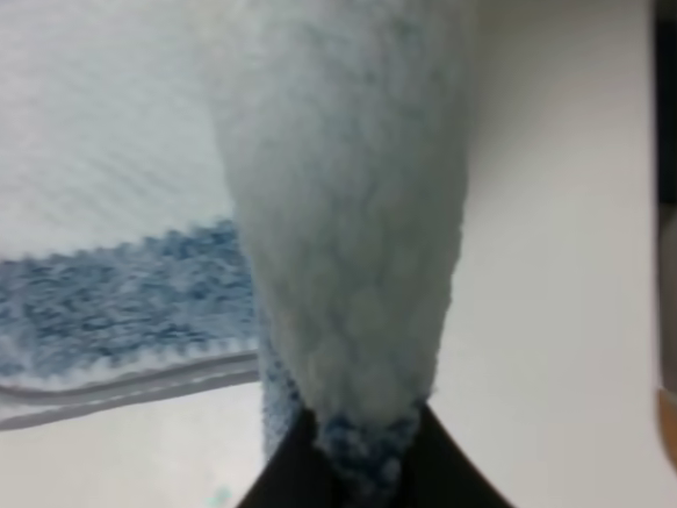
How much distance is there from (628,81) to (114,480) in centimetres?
23.2

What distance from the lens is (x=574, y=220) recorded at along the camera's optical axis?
0.248 metres

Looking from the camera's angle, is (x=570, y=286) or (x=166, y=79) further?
(x=570, y=286)

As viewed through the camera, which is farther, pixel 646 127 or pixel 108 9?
pixel 646 127

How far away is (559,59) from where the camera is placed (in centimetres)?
23.9

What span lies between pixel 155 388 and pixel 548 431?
14.5cm

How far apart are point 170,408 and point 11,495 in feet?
0.234

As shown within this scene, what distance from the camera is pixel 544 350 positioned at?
0.257 meters

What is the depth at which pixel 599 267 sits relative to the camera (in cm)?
25.1

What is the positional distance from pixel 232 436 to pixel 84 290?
7.7cm

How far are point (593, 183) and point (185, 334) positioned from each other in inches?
5.94

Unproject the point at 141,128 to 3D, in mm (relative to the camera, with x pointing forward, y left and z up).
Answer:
(220, 62, 39)

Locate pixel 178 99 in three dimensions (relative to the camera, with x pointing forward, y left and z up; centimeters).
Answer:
(21.4, 4.9, 4.7)

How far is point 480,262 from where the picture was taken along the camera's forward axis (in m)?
0.251

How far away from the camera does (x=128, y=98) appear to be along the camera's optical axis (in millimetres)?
215

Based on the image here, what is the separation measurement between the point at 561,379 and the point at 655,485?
0.176 feet

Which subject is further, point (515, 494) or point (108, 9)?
point (515, 494)

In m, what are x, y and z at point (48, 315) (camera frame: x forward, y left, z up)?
(0.243, 0.100, -0.021)

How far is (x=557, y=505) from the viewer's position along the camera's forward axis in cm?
26.6

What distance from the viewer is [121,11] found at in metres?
0.204

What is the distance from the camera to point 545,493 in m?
0.266
